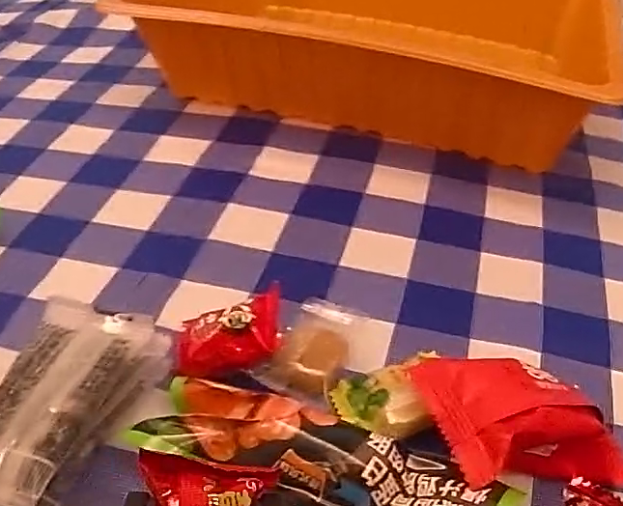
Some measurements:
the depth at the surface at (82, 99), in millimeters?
About 418 mm.
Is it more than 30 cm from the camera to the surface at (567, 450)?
no
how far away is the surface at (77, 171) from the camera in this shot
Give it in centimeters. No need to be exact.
Its depth is about 35 cm.
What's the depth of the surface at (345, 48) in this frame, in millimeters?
335 mm from the camera.
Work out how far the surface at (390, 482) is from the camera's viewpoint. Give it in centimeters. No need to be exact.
Around 19 cm.
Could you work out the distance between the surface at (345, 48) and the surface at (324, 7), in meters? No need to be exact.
0.20 m or so.
